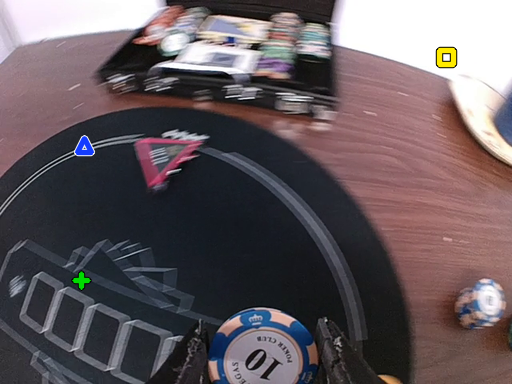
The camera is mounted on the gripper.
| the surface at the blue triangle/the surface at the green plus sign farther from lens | The surface at the blue triangle |
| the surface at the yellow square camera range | 35.9 centimetres |
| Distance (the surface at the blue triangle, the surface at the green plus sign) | 15.1 centimetres |
